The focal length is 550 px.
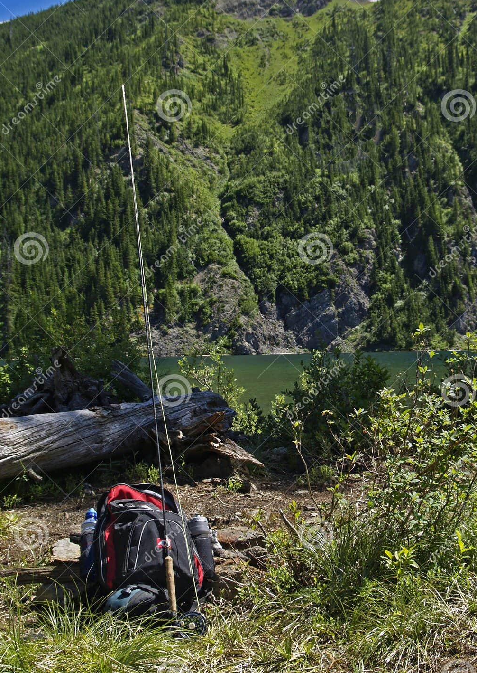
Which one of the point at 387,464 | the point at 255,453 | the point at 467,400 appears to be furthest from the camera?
the point at 255,453

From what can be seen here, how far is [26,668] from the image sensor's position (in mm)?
2698

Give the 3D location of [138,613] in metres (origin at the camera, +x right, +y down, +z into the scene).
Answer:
(-0.57, 1.59, 3.20)

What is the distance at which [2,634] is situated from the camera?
298cm

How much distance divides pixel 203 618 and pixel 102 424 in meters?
3.50

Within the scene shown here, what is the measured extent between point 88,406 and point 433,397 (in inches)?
183

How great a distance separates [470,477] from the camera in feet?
16.1

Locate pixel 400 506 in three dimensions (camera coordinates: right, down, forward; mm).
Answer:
(1036, 1084, 3545)

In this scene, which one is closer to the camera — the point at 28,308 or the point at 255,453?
the point at 255,453

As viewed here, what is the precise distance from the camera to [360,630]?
3.02 m

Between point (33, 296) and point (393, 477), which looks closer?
point (393, 477)

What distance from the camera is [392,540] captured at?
11.5ft

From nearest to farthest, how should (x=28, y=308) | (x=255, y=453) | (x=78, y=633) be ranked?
(x=78, y=633) → (x=255, y=453) → (x=28, y=308)

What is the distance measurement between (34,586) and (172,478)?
2580 mm

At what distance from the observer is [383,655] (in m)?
2.82

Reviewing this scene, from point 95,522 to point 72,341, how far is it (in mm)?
4862

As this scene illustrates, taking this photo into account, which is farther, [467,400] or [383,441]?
[467,400]

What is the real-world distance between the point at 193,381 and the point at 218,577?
6.84 meters

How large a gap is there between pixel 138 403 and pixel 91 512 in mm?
2844

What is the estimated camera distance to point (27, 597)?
12.2 feet

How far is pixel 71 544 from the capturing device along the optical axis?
4.32 meters

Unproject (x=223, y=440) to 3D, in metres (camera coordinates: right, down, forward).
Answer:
(-0.18, 1.24, 6.67)

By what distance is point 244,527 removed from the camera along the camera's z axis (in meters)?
4.63
